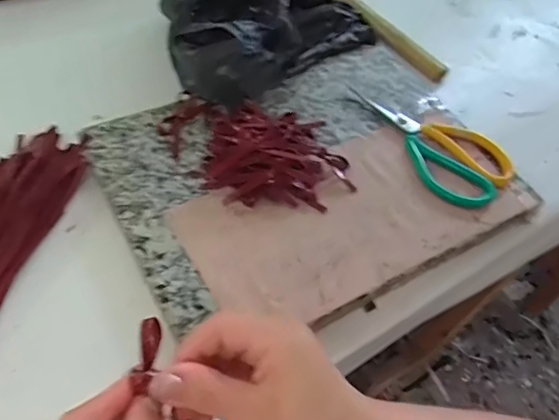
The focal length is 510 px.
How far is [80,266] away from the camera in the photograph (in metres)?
0.439

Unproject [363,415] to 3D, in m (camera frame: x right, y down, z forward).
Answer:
(0.047, 0.115, 0.287)

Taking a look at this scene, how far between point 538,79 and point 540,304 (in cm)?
79.9

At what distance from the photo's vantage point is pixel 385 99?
0.569 meters

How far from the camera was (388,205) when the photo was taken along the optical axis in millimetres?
485

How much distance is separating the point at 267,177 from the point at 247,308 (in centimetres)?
11.9

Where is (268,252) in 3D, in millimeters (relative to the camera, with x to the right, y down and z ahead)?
(-10, 36, 438)

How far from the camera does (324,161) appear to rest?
0.488 meters

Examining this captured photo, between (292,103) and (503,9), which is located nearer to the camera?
(292,103)

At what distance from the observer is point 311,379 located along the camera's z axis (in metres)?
0.265

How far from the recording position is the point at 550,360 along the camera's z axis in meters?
1.239

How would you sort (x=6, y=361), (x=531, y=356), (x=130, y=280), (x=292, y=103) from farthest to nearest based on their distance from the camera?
(x=531, y=356) > (x=292, y=103) > (x=130, y=280) > (x=6, y=361)

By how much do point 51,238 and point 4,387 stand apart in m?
0.126

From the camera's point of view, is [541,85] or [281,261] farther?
[541,85]

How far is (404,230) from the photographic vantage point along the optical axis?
0.471m

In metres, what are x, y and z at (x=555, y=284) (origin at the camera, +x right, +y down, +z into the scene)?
(0.723, 0.196, 1.345)

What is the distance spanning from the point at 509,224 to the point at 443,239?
0.098 metres

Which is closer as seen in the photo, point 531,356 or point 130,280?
point 130,280

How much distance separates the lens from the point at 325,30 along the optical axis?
0.624m

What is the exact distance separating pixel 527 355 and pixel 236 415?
1.171m

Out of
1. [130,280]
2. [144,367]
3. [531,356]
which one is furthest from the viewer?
[531,356]

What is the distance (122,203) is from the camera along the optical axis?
45.3 centimetres

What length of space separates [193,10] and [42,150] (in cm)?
22.0
